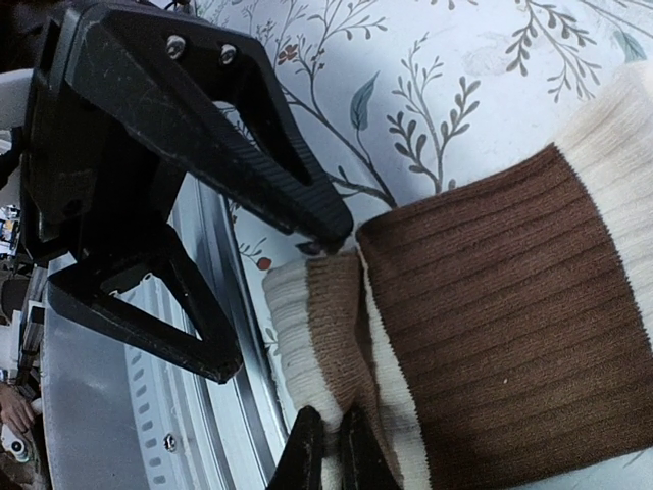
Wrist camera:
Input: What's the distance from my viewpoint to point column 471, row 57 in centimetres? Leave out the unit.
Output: 10.7
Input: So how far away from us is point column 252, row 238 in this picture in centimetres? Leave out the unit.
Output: 15.0
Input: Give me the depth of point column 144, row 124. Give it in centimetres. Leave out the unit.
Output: 6.4
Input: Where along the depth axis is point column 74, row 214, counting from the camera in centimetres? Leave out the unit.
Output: 9.4
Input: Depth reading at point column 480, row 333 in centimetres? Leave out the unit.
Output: 8.1
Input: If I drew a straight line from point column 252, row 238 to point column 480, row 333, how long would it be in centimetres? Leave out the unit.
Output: 10.3
